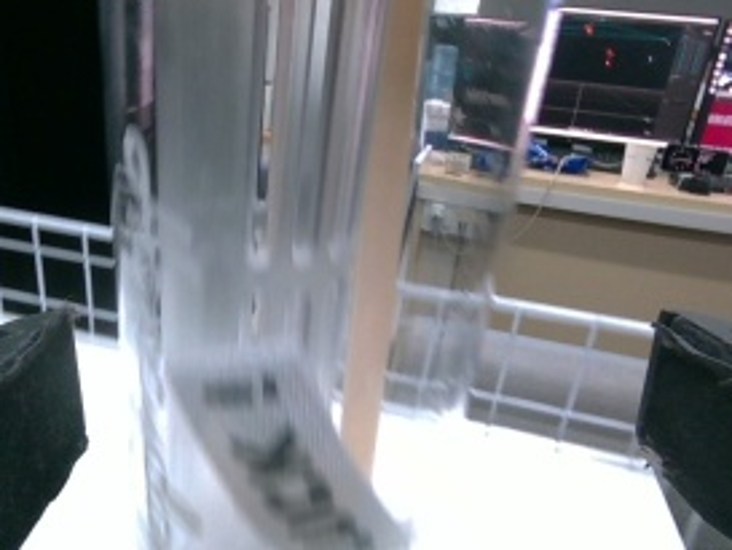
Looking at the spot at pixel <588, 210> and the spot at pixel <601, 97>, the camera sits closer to the spot at pixel <588, 210>.
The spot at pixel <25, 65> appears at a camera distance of 1.14 m.
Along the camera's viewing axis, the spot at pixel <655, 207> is 1.47 m out.
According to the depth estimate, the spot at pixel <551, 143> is 1.89 m from the camera.
